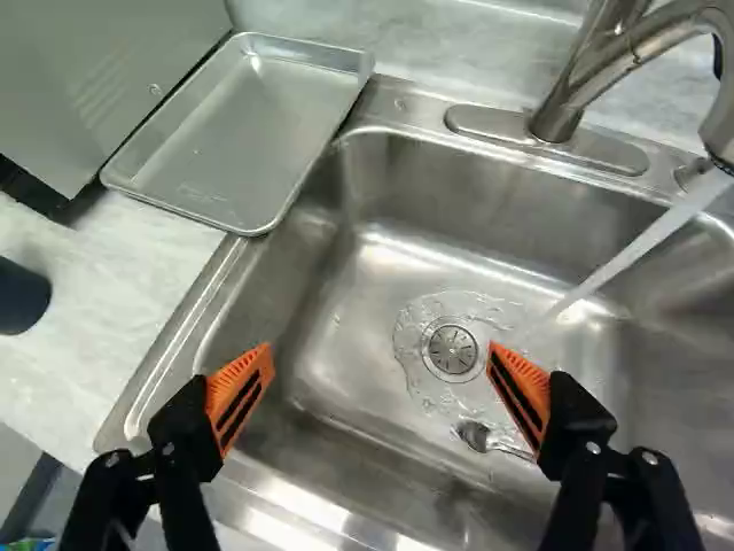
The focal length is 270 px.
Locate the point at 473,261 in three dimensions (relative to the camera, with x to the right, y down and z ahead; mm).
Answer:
(167, -45, 481)

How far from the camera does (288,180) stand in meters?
0.324

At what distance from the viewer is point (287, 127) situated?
357 mm

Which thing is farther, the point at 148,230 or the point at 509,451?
the point at 509,451

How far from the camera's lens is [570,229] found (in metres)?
0.378

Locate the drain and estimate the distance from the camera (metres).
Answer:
(453,348), 0.459 metres

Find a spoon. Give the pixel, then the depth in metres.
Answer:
[474, 434], 0.411 metres

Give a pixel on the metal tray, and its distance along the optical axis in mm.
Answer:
(235, 132), 356 mm

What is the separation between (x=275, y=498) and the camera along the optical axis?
0.218 meters

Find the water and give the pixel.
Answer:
(637, 250)

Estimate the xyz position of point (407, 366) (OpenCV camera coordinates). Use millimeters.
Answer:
(48, 133, 451)

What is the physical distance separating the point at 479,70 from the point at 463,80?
0.023 metres

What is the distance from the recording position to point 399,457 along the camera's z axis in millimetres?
399

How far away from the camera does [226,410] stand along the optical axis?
127 mm

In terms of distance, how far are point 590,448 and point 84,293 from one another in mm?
437

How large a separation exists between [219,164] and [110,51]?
0.146 metres

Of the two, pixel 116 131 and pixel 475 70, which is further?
pixel 475 70

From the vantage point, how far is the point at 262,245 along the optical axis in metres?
0.298

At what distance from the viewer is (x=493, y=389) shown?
43.4 centimetres

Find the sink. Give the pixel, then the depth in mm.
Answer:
(268, 281), 310 mm

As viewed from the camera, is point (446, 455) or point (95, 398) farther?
point (446, 455)

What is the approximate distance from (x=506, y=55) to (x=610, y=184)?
0.693 ft

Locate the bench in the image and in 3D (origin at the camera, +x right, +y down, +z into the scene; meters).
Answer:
(103,310), at (-0.284, 0.025, 0.275)
